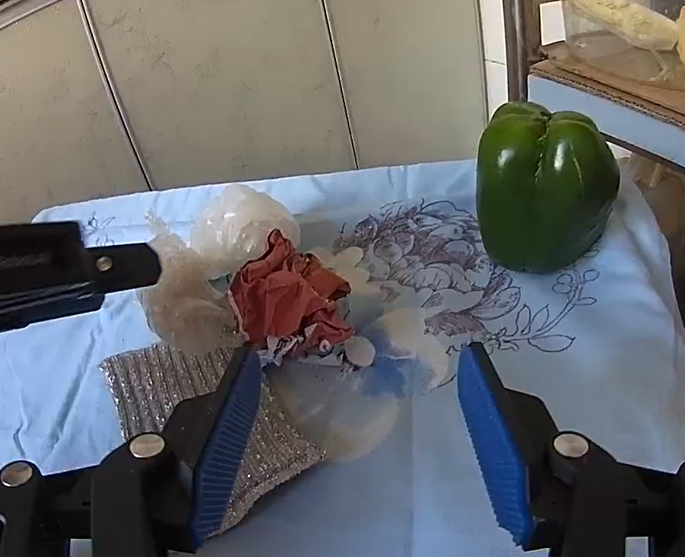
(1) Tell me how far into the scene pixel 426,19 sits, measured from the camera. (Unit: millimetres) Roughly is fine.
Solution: About 834 mm.
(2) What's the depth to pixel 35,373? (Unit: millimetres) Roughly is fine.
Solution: The camera is 257 mm from pixel 35,373.
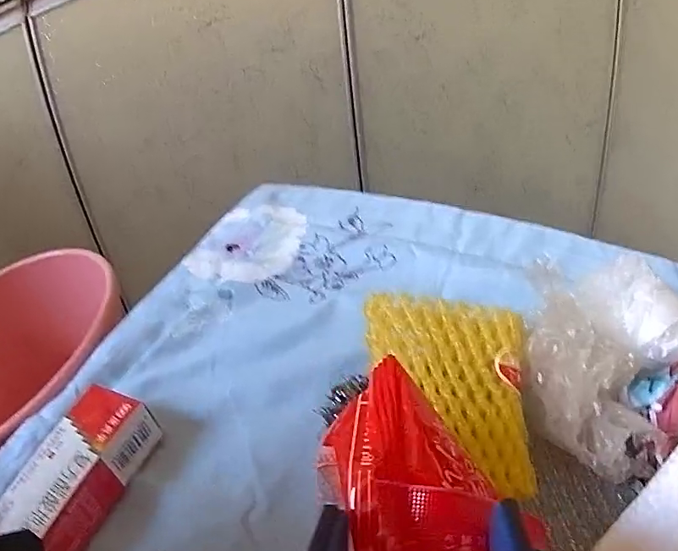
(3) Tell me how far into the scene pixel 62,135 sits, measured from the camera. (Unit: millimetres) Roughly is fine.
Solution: About 620 mm.
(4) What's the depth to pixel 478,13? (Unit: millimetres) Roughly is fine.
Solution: The camera is 616 mm from pixel 478,13.
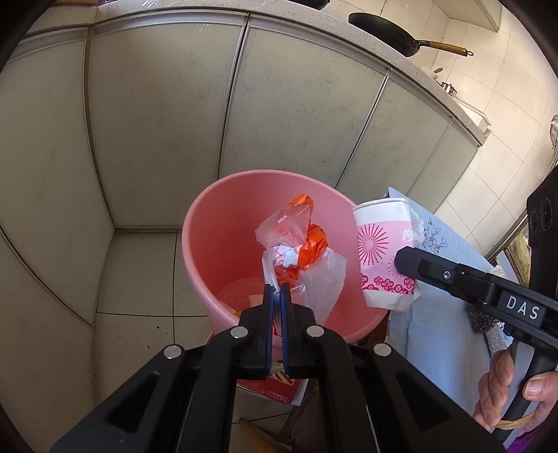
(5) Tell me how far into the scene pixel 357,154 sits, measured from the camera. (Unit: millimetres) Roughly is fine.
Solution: About 619 mm.
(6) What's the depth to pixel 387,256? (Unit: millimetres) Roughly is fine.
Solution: The camera is 134 mm from pixel 387,256.
